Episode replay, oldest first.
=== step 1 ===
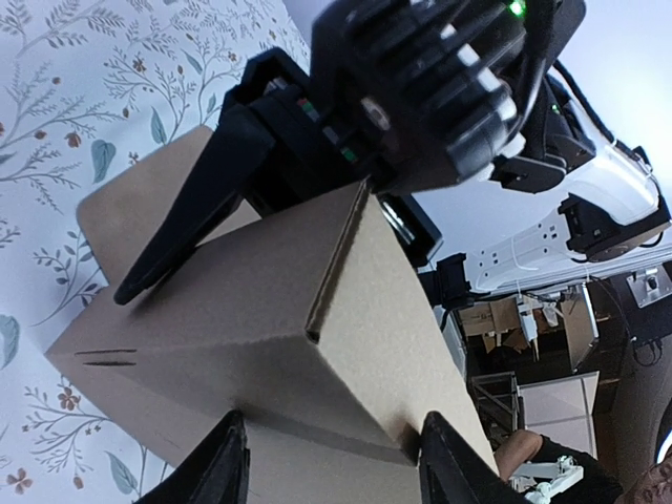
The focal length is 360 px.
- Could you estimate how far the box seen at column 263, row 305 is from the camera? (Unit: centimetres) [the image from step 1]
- 7.9 centimetres
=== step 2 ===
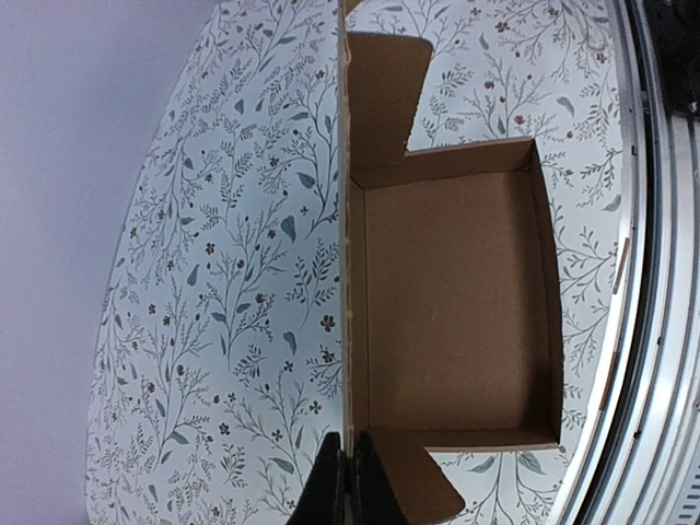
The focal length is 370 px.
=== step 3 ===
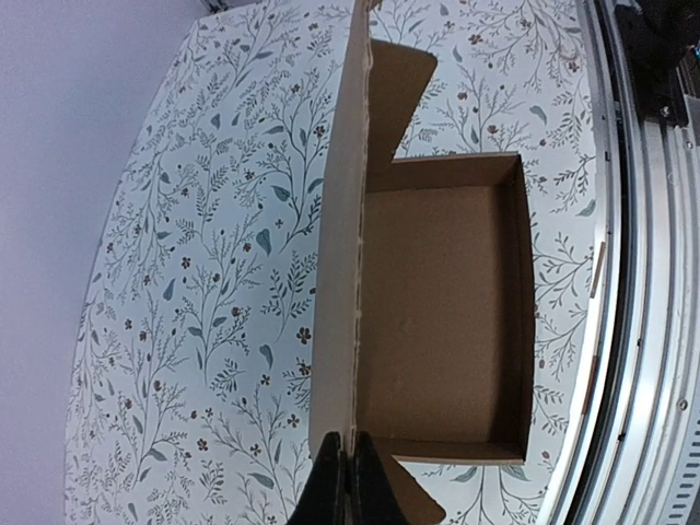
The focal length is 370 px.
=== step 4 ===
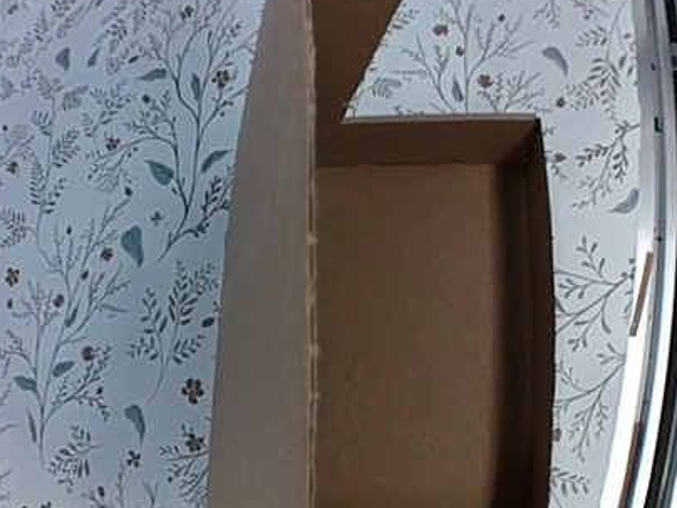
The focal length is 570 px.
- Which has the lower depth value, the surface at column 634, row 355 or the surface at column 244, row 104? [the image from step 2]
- the surface at column 634, row 355
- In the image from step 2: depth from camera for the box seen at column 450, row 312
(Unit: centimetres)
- 33.8 centimetres
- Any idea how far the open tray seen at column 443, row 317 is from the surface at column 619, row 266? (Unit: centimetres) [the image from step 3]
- 19.4 centimetres
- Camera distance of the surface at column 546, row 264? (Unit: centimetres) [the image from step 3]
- 32.1 centimetres
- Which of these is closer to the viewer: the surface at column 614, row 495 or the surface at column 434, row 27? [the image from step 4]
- the surface at column 614, row 495
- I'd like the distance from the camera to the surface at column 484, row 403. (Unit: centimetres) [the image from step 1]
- 330.4 centimetres
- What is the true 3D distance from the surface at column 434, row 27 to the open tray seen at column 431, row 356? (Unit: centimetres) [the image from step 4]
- 24.8 centimetres
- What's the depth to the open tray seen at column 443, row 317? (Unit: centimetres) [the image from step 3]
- 33.7 centimetres
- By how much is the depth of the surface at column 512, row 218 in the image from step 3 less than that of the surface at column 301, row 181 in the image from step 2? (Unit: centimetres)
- 10.3 centimetres
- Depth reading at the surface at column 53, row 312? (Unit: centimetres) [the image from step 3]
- 47.4 centimetres
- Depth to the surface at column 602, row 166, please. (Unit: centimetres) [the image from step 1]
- 20.9 centimetres
